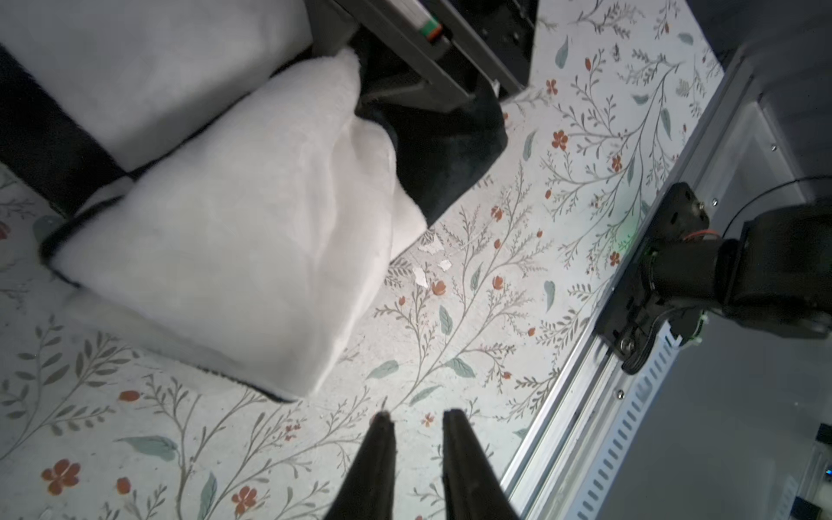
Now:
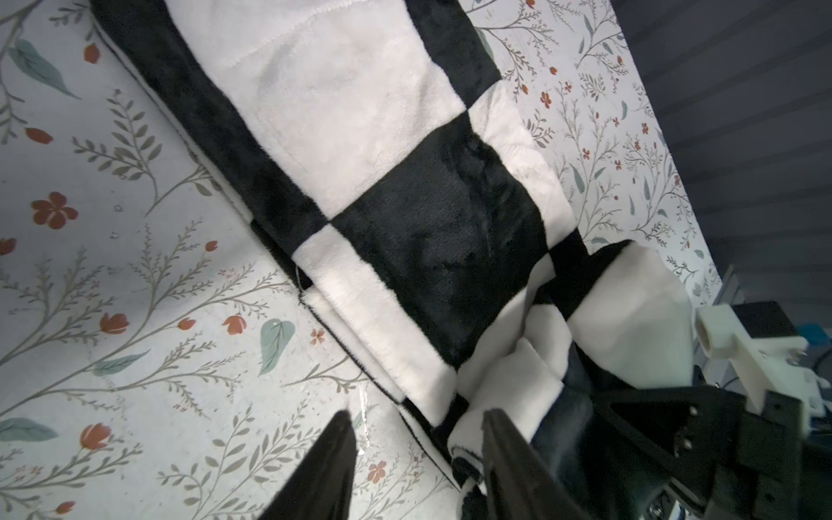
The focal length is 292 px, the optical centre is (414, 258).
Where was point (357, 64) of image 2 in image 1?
out of view
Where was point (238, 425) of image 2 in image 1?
[43, 335]
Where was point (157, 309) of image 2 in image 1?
out of view
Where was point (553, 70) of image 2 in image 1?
out of view
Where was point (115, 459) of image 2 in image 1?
out of view
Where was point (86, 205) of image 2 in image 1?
out of view
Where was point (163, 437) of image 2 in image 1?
out of view
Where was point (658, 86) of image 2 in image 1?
out of view
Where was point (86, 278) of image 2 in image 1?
out of view
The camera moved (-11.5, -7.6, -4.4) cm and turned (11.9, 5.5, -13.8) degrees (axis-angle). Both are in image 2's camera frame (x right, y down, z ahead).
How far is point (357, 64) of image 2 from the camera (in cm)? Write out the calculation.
Same point in image 1: out of view, so can't triangulate
Depth ≈ 21.4 cm
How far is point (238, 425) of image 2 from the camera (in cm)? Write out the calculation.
Same point in image 1: (43, 335)
Lens distortion: small, but non-square pixels can throw off triangulation
Depth ≈ 17.4 cm
